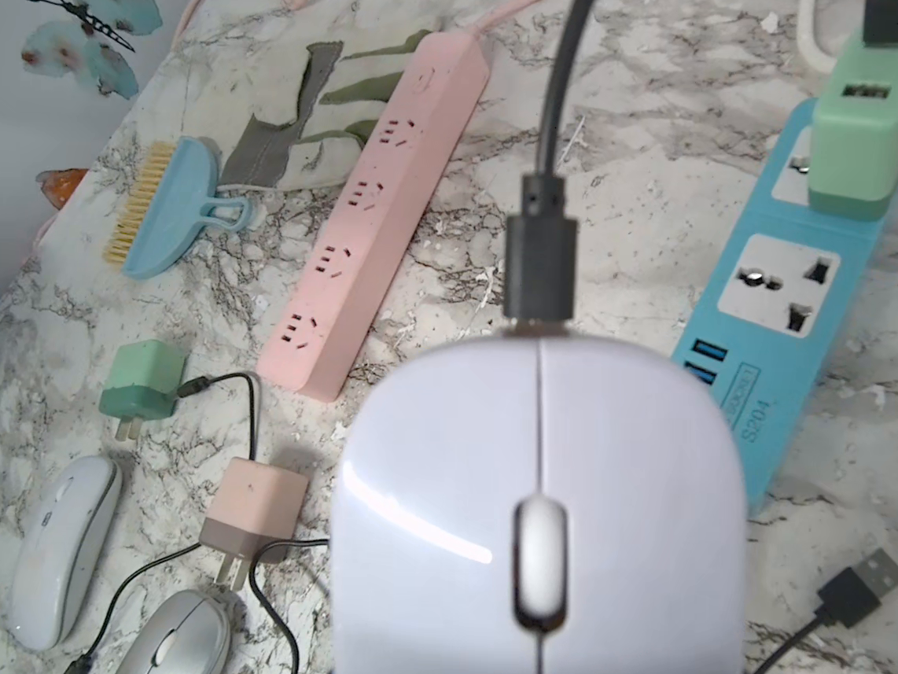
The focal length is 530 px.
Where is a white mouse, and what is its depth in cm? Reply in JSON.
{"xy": [75, 510], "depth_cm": 32.8}
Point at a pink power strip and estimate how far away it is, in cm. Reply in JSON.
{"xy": [311, 349], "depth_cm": 28.6}
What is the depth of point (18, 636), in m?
0.32
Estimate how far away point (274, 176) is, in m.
0.39
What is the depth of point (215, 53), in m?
0.51
